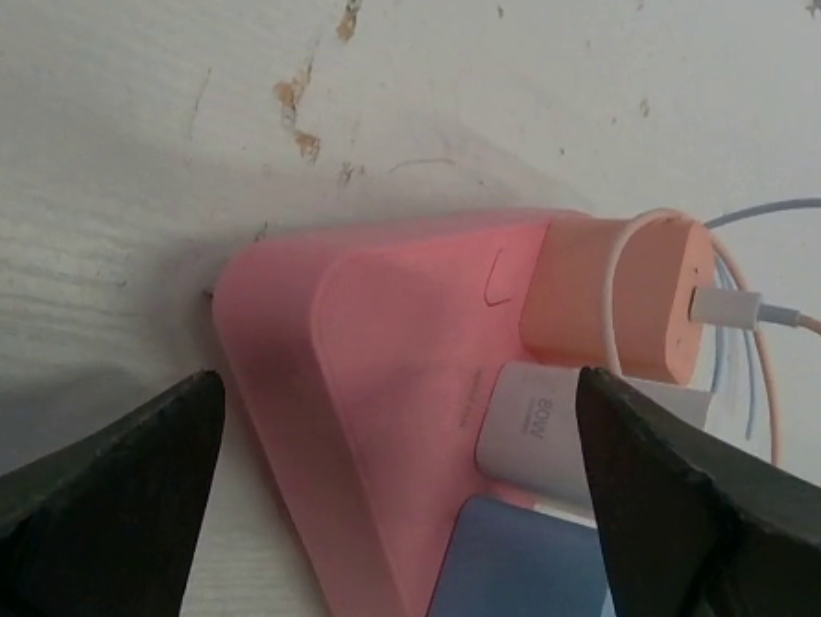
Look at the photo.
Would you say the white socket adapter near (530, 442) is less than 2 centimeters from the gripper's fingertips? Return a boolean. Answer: False
